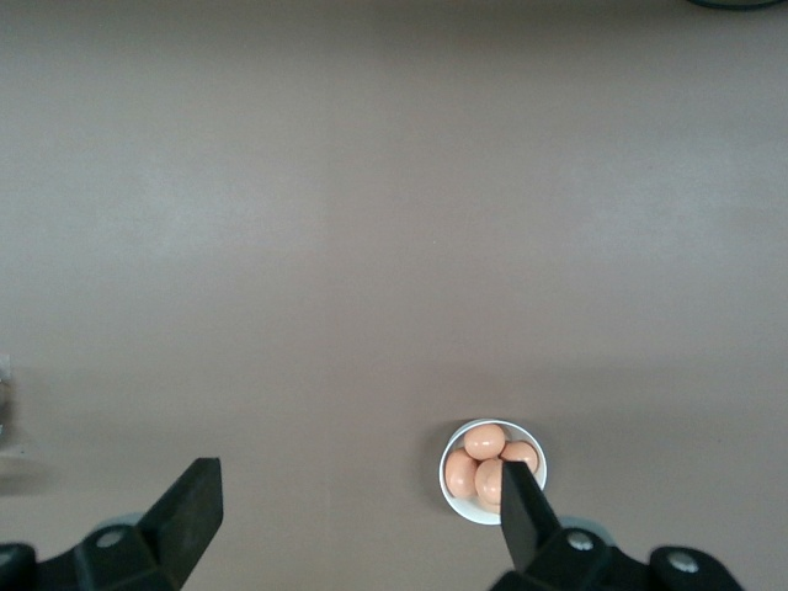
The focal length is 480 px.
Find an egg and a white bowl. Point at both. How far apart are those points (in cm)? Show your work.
Egg: pixel (485, 440), depth ~ 51.9 cm
White bowl: pixel (469, 507), depth ~ 52.9 cm
Difference across the image ~ 8.1 cm
Depth difference = 52.9 - 51.9 = 1.0 cm
Straight-line distance = sqrt(difference across the image**2 + depth difference**2) = sqrt(8.1**2 + 1.0**2) = 8.2 cm
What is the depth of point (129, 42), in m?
0.535
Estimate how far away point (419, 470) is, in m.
0.567
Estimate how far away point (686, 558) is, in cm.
9.5
